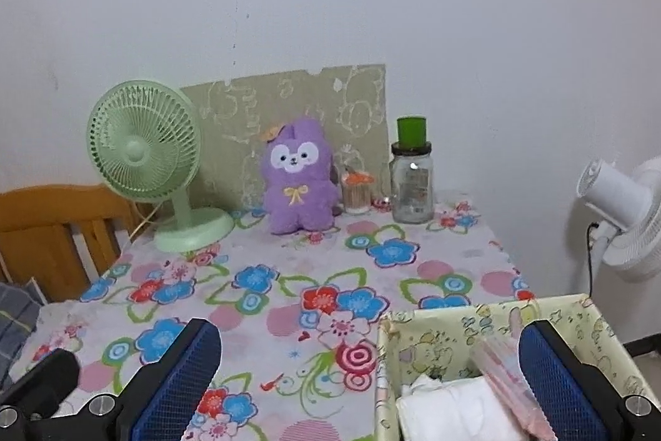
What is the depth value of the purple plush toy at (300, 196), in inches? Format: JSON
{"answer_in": 26.6}
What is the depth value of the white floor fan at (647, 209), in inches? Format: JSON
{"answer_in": 25.1}
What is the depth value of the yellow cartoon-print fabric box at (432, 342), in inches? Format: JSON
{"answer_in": 12.7}
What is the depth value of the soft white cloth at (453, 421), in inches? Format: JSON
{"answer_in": 9.3}
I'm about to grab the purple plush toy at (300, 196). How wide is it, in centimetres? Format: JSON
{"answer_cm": 12.6}
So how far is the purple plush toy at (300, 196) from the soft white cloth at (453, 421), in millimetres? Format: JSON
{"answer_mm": 507}
